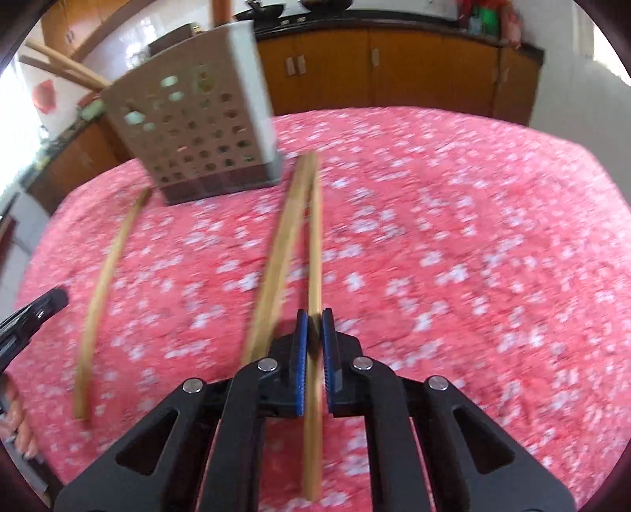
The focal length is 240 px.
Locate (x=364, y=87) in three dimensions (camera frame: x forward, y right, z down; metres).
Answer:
(1.052, 0.261, -0.901)

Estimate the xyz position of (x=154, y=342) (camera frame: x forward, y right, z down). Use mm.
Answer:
(128, -106, 57)

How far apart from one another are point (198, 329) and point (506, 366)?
0.179 m

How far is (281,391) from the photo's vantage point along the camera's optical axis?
0.228ft

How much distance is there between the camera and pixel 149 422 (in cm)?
4.6

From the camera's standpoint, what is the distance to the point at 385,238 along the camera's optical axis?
0.498 ft

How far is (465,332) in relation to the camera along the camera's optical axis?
108 mm

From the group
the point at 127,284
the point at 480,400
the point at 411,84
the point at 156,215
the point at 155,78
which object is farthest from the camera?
the point at 411,84

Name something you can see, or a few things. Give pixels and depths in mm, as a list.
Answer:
- perforated metal utensil holder [197, 130]: 151 mm

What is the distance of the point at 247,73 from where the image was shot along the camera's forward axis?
0.124 metres

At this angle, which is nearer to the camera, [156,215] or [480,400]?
[480,400]

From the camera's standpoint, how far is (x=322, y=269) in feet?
0.474

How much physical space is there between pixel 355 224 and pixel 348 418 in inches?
4.67

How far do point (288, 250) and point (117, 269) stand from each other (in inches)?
6.63

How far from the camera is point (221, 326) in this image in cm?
13.1

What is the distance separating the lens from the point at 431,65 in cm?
87.8

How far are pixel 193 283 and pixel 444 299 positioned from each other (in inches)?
6.21

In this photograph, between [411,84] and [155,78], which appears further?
[411,84]
